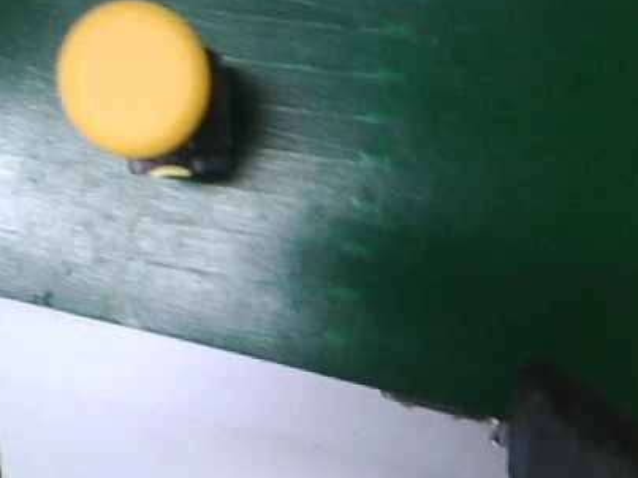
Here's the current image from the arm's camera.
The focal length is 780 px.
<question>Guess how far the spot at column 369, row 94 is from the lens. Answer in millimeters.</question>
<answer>263 mm.</answer>
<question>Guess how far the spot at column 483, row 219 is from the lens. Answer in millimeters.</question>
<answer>263 mm.</answer>
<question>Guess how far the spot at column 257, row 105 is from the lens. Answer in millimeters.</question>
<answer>263 mm.</answer>
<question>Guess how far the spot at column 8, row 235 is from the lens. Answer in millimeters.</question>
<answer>265 mm.</answer>
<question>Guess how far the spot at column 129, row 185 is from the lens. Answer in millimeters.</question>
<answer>265 mm.</answer>
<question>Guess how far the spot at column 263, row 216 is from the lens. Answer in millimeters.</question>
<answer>264 mm.</answer>
